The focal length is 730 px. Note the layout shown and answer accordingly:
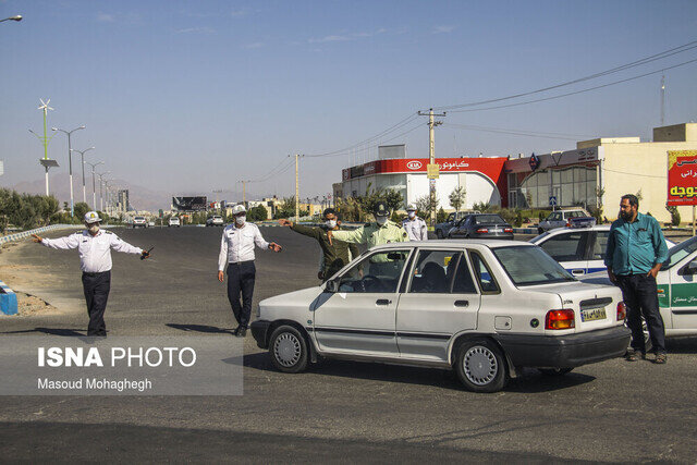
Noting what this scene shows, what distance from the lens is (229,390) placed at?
7.45 m

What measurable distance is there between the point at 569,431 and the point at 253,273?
20.2 feet

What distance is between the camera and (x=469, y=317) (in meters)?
7.11

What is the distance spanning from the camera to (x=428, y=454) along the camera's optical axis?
5.27 meters

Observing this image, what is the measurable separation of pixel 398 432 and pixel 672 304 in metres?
4.93

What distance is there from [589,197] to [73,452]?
68332 mm

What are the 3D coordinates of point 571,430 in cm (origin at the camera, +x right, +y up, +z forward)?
(178, -158, 581)

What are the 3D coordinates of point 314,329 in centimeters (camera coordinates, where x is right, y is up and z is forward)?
(-38, -108, 812)

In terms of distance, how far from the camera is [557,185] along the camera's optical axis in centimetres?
7588

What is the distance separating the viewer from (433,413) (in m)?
6.43

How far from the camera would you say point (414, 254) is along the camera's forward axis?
25.5 ft

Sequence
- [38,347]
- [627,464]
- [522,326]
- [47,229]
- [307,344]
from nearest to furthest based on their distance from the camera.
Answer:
1. [627,464]
2. [522,326]
3. [307,344]
4. [38,347]
5. [47,229]

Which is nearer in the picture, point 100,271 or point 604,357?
point 604,357

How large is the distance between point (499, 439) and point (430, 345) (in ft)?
5.99

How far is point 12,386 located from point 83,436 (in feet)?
7.57

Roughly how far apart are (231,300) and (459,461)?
644 centimetres

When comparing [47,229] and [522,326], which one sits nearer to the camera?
[522,326]

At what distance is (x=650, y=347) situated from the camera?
9.20 metres

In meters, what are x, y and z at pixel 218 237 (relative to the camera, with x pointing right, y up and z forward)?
(-9.00, -0.38, 50.34)

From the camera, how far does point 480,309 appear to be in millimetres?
7074

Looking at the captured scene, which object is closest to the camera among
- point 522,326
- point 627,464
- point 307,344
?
point 627,464

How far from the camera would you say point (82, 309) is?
590 inches
